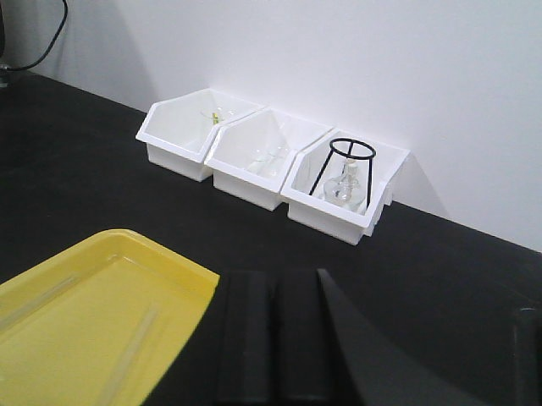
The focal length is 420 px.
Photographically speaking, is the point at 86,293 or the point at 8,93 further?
the point at 8,93

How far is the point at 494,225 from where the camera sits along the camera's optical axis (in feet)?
2.559

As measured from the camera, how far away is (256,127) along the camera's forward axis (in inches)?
33.72

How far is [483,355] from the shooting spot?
0.524 metres

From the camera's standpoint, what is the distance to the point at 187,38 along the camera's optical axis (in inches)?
36.83

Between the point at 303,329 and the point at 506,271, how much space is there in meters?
0.704

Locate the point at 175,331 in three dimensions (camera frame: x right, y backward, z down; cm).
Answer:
(-11.0, -48.4, 16.3)

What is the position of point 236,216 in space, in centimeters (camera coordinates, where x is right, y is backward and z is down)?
(-5.9, -71.5, 4.6)

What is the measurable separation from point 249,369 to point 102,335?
0.446 meters

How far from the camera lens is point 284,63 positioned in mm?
852

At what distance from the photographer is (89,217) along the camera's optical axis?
65.0 centimetres

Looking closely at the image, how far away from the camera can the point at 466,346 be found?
53.4cm

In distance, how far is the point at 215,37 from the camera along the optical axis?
0.904 metres

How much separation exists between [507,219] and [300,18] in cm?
53.6

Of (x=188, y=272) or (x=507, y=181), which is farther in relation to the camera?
(x=507, y=181)

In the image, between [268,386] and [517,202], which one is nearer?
[268,386]

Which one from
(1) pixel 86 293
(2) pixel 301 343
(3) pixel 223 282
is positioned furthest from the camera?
(1) pixel 86 293

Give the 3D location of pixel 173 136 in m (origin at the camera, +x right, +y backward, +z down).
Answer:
(-0.206, -0.877, -0.111)

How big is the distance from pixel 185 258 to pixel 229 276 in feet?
1.463

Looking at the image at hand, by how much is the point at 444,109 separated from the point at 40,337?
2.279 ft

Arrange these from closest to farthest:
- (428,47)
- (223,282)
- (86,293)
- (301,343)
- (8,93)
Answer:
(301,343) < (223,282) < (86,293) < (428,47) < (8,93)

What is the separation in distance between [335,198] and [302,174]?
0.250 feet

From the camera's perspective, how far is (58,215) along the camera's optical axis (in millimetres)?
645
